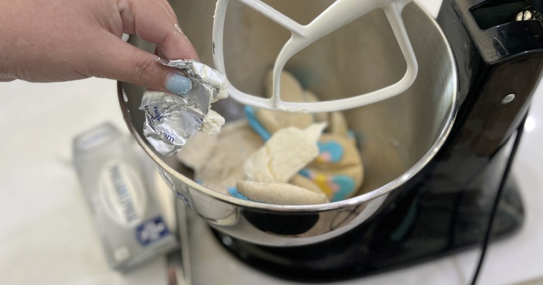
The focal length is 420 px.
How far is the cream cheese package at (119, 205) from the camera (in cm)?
47.2
